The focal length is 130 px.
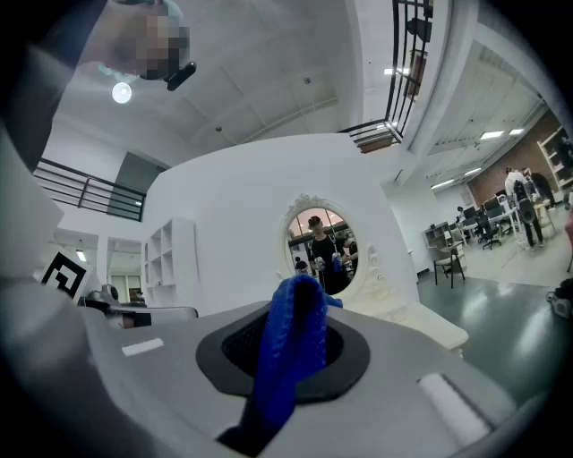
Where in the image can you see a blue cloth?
[288, 349]

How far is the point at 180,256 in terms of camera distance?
107.3 centimetres

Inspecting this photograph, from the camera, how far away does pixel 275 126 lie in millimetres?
3972

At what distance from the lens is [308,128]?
4156mm

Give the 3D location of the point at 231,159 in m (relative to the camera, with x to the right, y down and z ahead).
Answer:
(-0.580, -0.770, 1.289)

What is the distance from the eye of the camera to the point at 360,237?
0.707m

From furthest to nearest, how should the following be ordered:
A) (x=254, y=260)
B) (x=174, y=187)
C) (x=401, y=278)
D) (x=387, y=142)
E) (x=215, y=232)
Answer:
(x=387, y=142)
(x=174, y=187)
(x=215, y=232)
(x=254, y=260)
(x=401, y=278)

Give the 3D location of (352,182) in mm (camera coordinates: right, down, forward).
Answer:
(439, -328, 813)

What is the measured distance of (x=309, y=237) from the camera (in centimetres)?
89.2

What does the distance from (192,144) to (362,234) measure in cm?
570.3

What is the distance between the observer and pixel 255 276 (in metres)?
0.941

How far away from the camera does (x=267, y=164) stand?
1.091m

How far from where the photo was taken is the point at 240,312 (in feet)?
0.257

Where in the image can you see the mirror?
[324,249]

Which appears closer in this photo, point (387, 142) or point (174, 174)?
point (174, 174)

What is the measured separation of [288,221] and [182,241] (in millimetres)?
1073

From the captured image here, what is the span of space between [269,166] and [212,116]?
4242mm

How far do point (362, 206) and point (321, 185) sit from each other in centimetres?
29.7

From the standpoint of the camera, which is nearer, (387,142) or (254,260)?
(254,260)
